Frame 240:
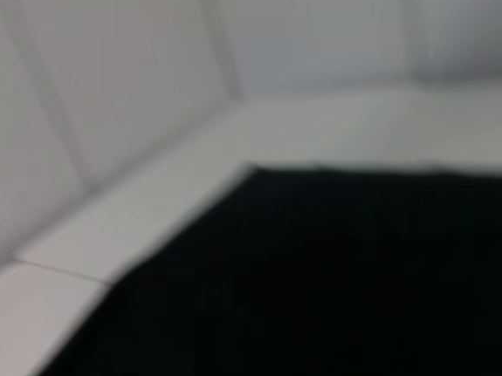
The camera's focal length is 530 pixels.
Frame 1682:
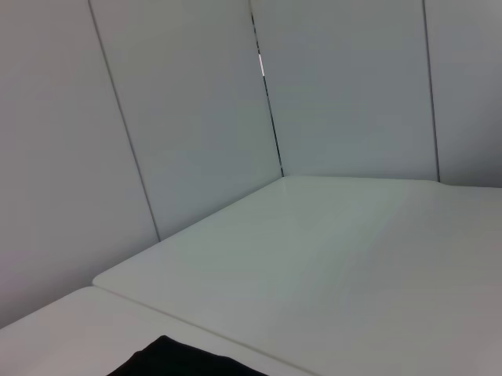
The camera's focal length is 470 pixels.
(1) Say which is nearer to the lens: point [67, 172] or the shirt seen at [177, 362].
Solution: That's the shirt seen at [177, 362].
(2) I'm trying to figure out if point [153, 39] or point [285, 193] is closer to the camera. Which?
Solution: Pretty sure it's point [153, 39].
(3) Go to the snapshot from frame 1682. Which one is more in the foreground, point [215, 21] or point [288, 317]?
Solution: Point [288, 317] is closer.
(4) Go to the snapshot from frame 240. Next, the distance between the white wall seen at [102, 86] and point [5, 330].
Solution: My estimate is 42.5cm.
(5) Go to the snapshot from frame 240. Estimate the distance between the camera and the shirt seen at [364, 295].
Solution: That's 49.8cm.
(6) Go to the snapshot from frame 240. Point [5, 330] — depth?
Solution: I'd say 64.6cm.
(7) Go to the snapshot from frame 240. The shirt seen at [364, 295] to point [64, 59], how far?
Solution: Approximately 60.7cm.
